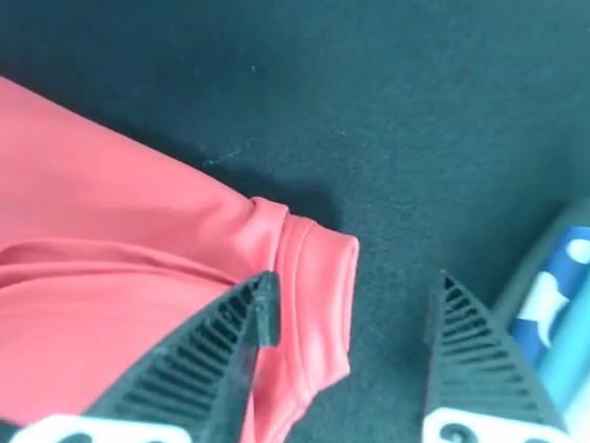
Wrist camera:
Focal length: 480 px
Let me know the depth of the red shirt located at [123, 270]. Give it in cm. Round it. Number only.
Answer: 17
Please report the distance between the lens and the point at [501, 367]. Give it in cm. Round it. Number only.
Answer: 9
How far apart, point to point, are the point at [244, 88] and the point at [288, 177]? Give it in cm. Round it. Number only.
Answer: 4
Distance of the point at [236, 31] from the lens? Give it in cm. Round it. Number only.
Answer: 22
